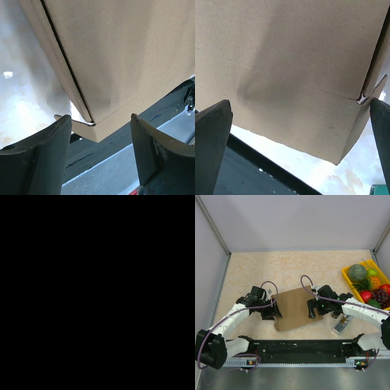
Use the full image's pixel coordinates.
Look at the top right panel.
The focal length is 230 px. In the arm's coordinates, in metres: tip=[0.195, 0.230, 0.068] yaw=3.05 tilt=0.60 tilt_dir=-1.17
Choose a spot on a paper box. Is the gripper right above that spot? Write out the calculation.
Paper box: at (266, 17)
Going straight down, the gripper lands at: (301, 104)
Offset right in the picture: about -0.011 m
Offset up in the picture: about 0.056 m
Picture right, in the arm's axes = (cos(yaw), sin(yaw)) = (cos(3.05), sin(3.05)) = (-0.996, 0.091)
Picture up, in the arm's axes = (-sin(yaw), cos(yaw)) = (-0.091, -0.996)
Move = offset right * picture right + offset up * picture up = -0.011 * (-0.996, 0.091) + 0.056 * (-0.091, -0.996) = (0.006, -0.057) m
New position = tip + move = (0.195, 0.230) + (0.006, -0.057) = (0.201, 0.173) m
Distance to move = sqrt(0.006^2 + (-0.057)^2) = 0.057 m
Lined up (within 0.02 m)? 0.057 >= 0.02, so no
